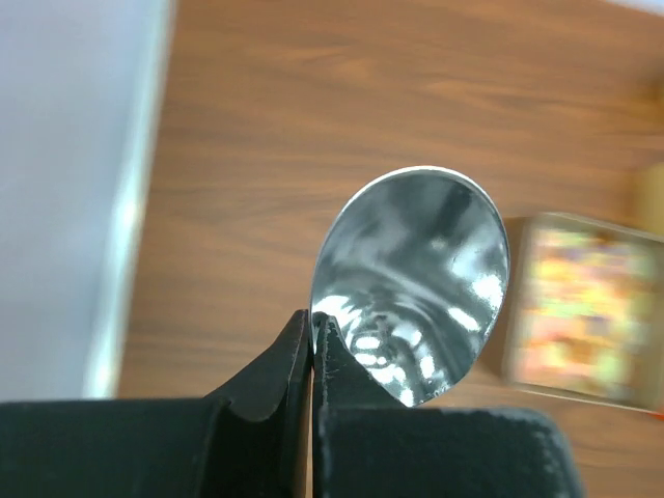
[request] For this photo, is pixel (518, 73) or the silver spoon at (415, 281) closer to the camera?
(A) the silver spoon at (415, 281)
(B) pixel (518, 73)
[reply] (A) the silver spoon at (415, 281)
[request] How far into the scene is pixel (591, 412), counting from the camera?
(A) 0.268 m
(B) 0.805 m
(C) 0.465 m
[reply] (C) 0.465 m
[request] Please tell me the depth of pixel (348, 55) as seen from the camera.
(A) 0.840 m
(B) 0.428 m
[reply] (B) 0.428 m
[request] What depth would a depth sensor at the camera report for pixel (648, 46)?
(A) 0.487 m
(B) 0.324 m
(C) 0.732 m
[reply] (A) 0.487 m
